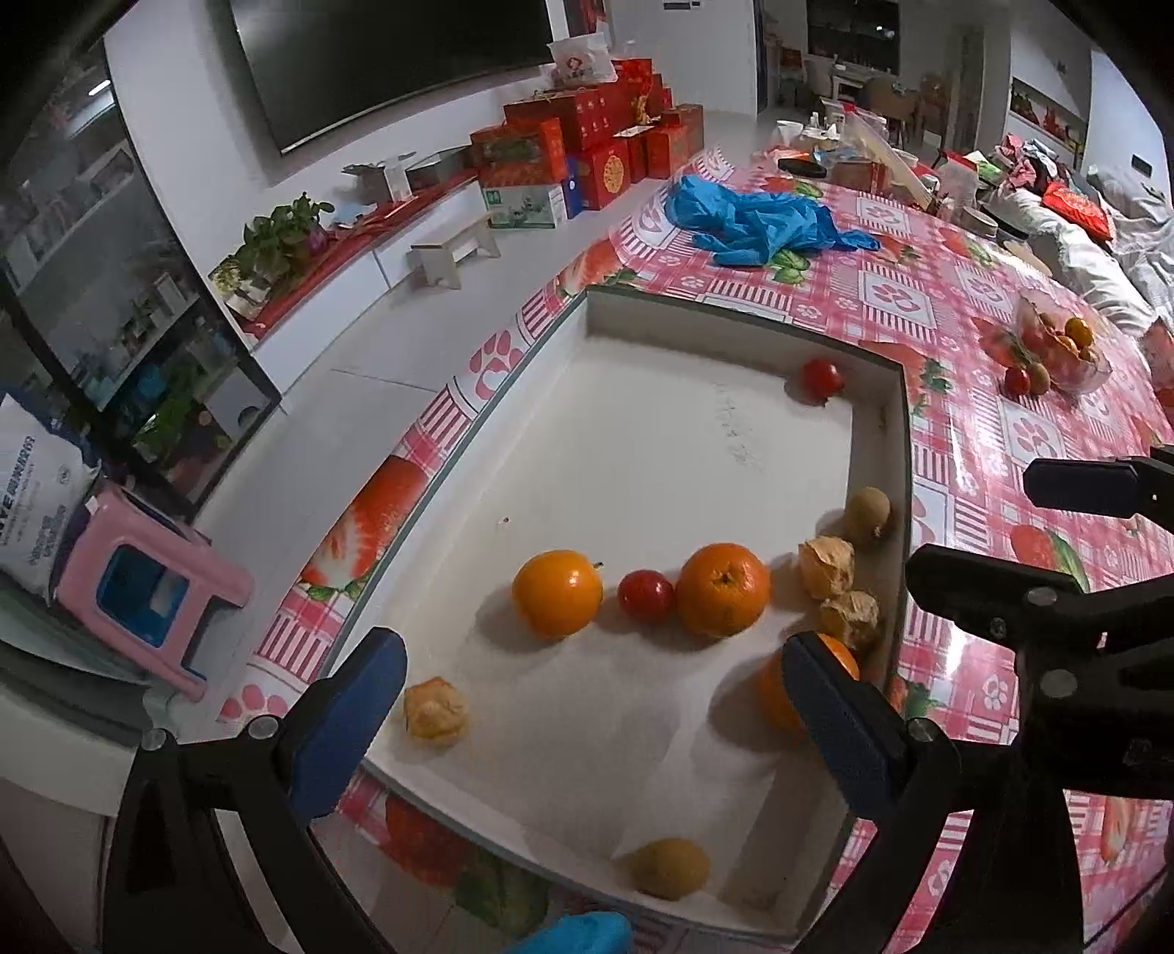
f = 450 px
Query: Trimming the image upward from its lower edge, which of the husked physalis or the kiwi is the first to be trimmed off?
Result: the husked physalis
Query: Would turning the camera to the right make the kiwi drift toward the edge of the frame?
Result: no
Query: Imagine walking toward the camera from a point far beyond both objects along its line of sight. Which would you reach second, the lone tomato seen at column 822, row 379 or the husked physalis?
Result: the husked physalis
Query: If the image is rotated 180 degrees, which side of the husked physalis does the kiwi end up on: left or right?
Result: left
Query: Applying a synthetic depth-of-field filter focused right near the lens, which would lose less detail, the lone tomato seen at column 822, row 379 or the husked physalis?
Result: the husked physalis
Query: If y increases upward from the bottom of the image, is the y of the kiwi minus the y of the husked physalis negative or positive?
Result: positive
